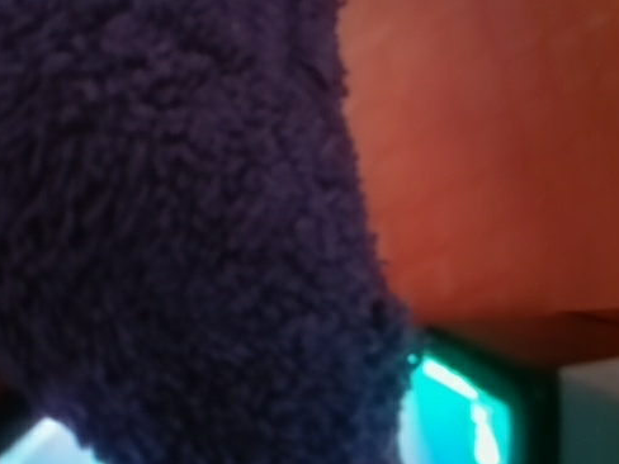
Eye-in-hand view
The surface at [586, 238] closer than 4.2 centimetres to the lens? no
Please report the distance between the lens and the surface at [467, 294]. Roughly 6.7 centimetres from the viewpoint.
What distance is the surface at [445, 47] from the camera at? The depth is 6.3 centimetres.
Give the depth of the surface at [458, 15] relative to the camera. Depth: 6.4 centimetres.
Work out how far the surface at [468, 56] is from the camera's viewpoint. 6.4 centimetres, roughly.
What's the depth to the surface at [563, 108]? Estimated at 7.0 centimetres.
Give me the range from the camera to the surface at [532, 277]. 7.0 centimetres from the camera.
